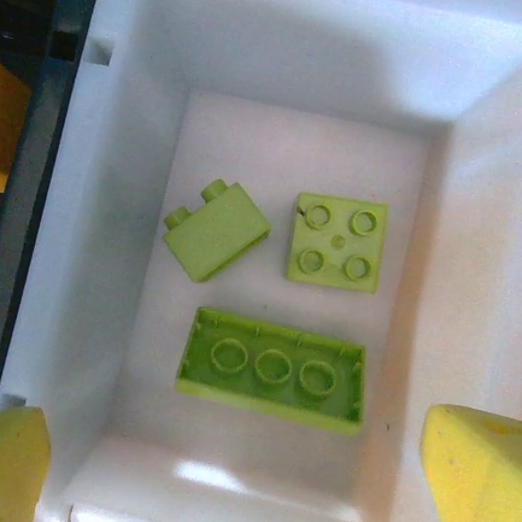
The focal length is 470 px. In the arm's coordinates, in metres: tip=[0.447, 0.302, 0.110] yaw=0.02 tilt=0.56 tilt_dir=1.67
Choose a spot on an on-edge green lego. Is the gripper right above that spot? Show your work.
On-edge green lego: at (247, 364)
Spot straight below the gripper: (243, 377)
Offset right in the picture: about 0.001 m
Offset up in the picture: about 0.004 m
Picture right, in the arm's axes = (cos(yaw), sin(yaw)) = (cos(0.02), sin(0.02)) = (1.000, 0.020)
Picture up, in the arm's axes = (-sin(yaw), cos(yaw)) = (-0.020, 1.000)
Move = offset right * picture right + offset up * picture up = 0.001 * (1.000, 0.020) + 0.004 * (-0.020, 1.000) = (0.001, 0.004) m
Target = tip + move = (0.447, 0.302) + (0.001, 0.004) = (0.448, 0.306) m
Distance to move = sqrt(0.001^2 + 0.004^2) = 0.004 m
Lined up (within 0.02 m)? 0.004 < 0.02, so yes
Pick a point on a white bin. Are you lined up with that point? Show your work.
White bin: at (420, 94)
Spot straight below the gripper: (243, 377)
Offset right in the picture: about 0.058 m
Offset up in the picture: about 0.091 m
Picture right, in the arm's axes = (cos(yaw), sin(yaw)) = (cos(0.02), sin(0.02)) = (1.000, 0.020)
Picture up, in the arm's axes = (-sin(yaw), cos(yaw)) = (-0.020, 1.000)
Move = offset right * picture right + offset up * picture up = 0.058 * (1.000, 0.020) + 0.091 * (-0.020, 1.000) = (0.056, 0.092) m
Target = tip + move = (0.447, 0.302) + (0.056, 0.092) = (0.503, 0.394) m
Distance to move = sqrt(0.056^2 + 0.092^2) = 0.108 m
Lined up (within 0.02 m)? 0.108 >= 0.02, so no
